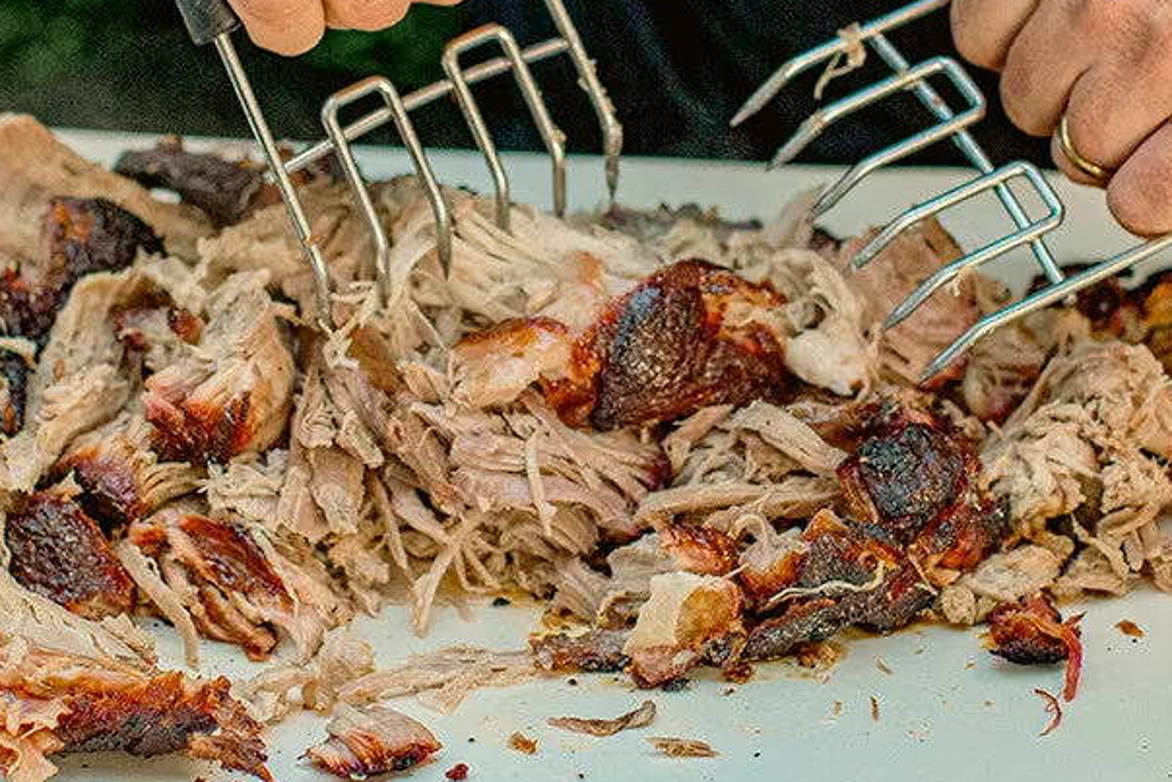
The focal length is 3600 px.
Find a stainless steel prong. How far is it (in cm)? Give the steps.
Location: (278, 173)
Edge pixels: (222, 35), (330, 323)
Span in pixels = sqrt((330 - 222)^2 + (323 - 35)^2) = 308 px
Actual span ≈ 7.0 cm
Distance from the camera = focal length * actual span / span in pixels = 3600 * 7.0 / 308 = 81.8 cm
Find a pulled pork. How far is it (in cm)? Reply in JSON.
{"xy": [443, 443], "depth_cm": 82.1}
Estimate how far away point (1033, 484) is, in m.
0.820
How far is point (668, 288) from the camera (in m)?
0.838
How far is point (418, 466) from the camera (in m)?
0.817
